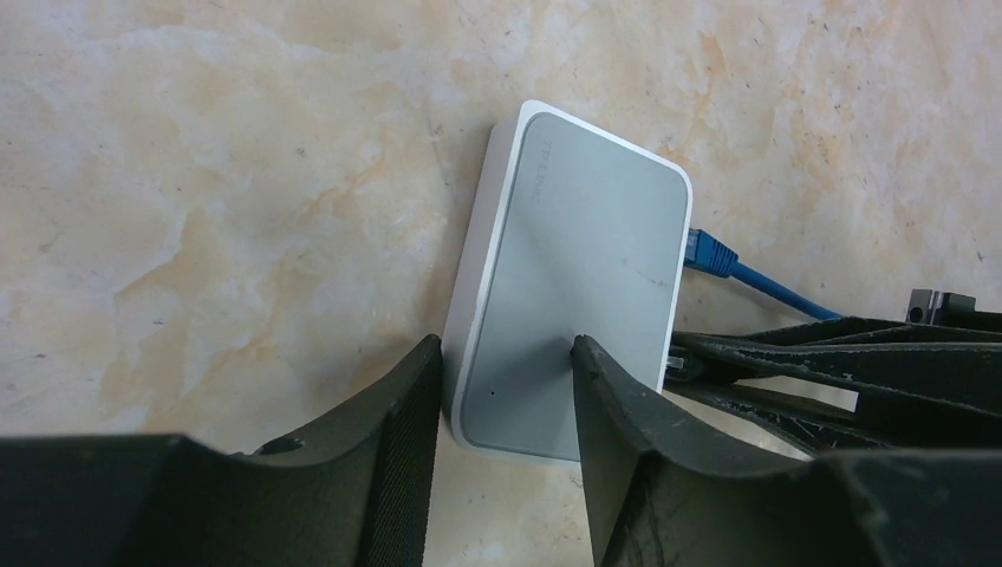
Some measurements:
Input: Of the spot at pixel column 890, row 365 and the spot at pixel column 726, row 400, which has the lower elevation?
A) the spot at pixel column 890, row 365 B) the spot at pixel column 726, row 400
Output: B)
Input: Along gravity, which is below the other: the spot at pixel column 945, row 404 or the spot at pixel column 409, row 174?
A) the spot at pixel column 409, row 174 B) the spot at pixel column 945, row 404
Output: A)
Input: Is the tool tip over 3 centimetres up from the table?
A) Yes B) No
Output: B)
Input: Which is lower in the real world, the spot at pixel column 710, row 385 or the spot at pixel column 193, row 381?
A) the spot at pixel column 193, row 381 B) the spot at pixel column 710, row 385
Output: A)
